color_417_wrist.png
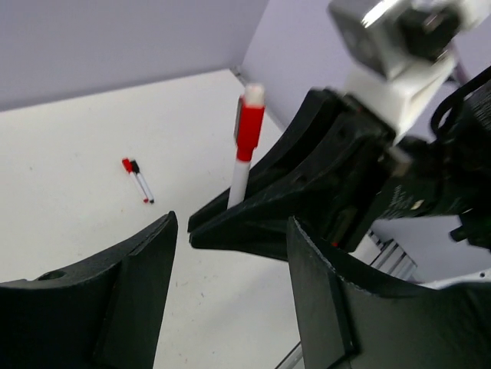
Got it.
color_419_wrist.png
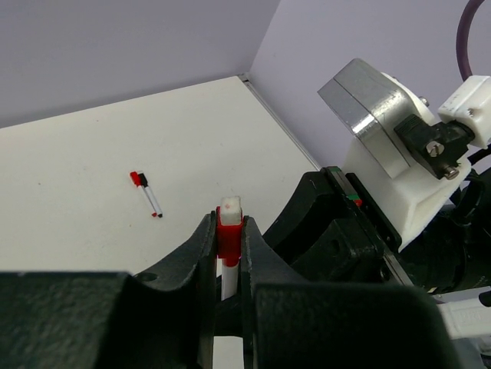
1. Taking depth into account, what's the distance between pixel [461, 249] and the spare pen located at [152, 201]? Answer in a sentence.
I get 54.3 centimetres.
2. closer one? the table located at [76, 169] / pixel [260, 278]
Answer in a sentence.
Pixel [260, 278] is closest.
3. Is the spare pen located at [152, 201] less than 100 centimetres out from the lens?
yep
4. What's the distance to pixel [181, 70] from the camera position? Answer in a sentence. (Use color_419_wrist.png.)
Pixel [181, 70] sits about 78.2 centimetres away.
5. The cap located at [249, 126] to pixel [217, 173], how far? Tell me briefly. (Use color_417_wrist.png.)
approx 57.3 centimetres
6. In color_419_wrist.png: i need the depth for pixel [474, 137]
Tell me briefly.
About 10.3 centimetres from the camera.
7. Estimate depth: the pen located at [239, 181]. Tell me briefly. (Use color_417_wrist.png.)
Roughly 17.2 centimetres from the viewpoint.
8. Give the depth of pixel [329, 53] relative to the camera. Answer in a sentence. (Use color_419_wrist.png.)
I'd estimate 75.6 centimetres.
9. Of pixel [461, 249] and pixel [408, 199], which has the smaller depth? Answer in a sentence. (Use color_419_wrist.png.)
Pretty sure it's pixel [408, 199].
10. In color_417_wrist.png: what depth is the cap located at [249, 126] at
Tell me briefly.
15.0 centimetres, roughly.
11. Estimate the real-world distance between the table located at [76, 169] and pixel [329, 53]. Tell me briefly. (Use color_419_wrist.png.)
Approximately 64.9 centimetres.
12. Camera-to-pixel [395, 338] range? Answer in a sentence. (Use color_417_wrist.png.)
It's about 5.0 centimetres away.
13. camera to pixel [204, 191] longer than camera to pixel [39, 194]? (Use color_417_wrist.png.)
yep
